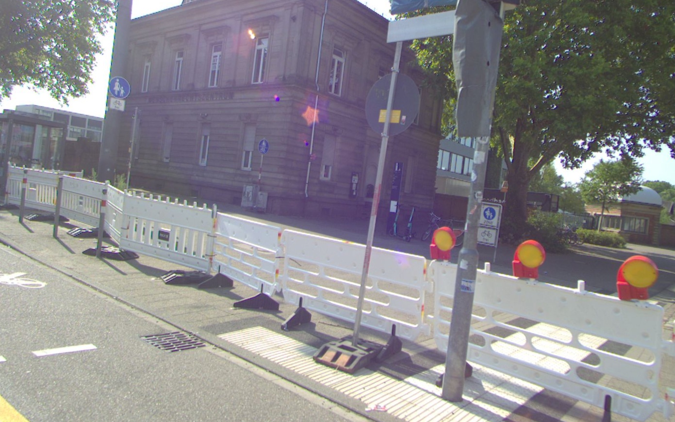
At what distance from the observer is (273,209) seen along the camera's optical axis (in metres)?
20.3

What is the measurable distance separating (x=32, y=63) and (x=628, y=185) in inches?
1665

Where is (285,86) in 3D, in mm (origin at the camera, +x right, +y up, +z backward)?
(-2199, 5053, -20055)

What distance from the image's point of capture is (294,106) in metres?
20.0

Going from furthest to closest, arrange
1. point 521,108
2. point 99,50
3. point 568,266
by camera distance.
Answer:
point 99,50, point 568,266, point 521,108

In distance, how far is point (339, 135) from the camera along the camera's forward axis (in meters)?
22.6

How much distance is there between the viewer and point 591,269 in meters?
16.8

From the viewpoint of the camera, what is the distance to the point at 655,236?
41.5 meters

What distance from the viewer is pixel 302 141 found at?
20562 millimetres

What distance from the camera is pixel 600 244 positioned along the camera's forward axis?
3335 centimetres

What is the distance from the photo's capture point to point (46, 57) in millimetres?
32381

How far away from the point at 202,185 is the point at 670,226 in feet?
134

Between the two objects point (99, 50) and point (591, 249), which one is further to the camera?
point (99, 50)

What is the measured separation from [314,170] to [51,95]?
26.0 metres

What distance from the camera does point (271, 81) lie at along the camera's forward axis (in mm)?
21137

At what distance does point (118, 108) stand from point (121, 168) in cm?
1746

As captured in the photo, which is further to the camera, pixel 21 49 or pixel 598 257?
pixel 21 49

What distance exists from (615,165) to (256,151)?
85.9 ft

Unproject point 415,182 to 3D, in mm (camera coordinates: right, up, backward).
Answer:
(4596, 1651, -28225)

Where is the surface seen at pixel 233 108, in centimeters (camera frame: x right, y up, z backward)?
(-491, 465, -2251)

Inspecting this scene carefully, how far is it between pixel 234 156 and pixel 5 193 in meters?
9.81

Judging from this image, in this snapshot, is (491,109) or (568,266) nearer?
(491,109)

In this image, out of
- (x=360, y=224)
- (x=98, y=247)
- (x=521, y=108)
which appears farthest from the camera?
(x=360, y=224)
